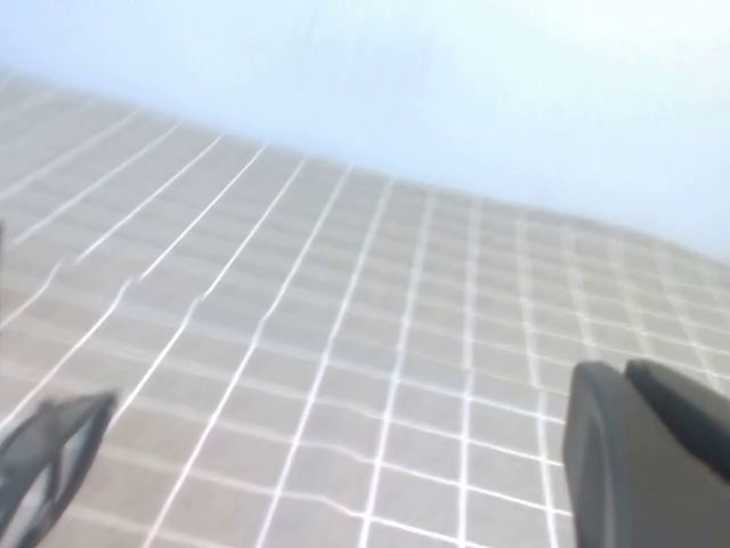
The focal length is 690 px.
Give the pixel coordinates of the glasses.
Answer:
[46, 458]

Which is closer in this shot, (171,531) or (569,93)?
(171,531)

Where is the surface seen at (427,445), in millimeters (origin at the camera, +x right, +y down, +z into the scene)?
(38, 93, 409)

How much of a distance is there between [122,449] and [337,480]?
0.370ft

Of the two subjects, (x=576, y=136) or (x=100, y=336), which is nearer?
(x=100, y=336)

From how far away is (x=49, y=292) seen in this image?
1.526 feet

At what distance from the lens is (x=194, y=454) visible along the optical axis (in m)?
0.367

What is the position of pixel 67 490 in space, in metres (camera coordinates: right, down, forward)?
(-0.140, 0.096, 0.332)

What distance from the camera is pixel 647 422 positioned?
0.091 metres

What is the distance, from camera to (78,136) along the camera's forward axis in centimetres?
69.7

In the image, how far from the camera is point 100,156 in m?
0.665

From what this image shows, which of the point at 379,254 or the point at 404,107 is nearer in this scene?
the point at 379,254

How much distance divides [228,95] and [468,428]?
493 mm

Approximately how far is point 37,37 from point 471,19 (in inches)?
19.01

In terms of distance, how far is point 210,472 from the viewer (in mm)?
359

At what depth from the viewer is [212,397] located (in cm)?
40.8

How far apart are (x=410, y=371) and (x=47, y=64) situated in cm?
59.5

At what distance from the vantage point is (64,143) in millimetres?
677
